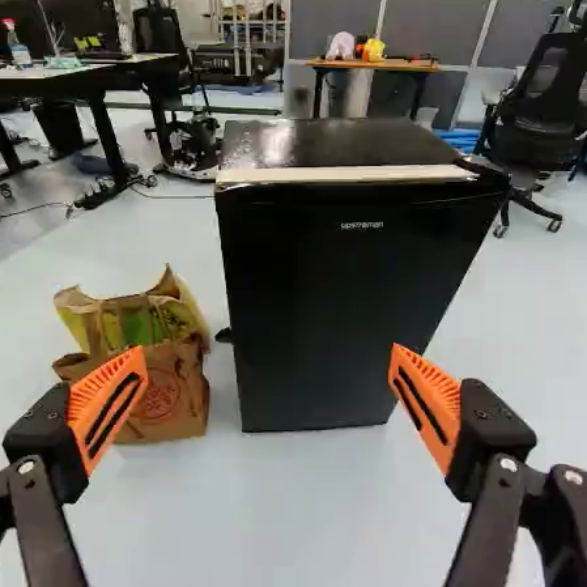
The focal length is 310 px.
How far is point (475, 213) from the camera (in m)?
0.50
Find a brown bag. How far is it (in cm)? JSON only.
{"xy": [167, 411], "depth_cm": 91.1}
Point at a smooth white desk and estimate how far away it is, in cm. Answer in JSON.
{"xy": [110, 67], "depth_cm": 165.7}
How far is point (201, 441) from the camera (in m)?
0.96
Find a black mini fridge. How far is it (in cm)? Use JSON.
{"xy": [357, 300], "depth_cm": 61.6}
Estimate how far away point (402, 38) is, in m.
2.64
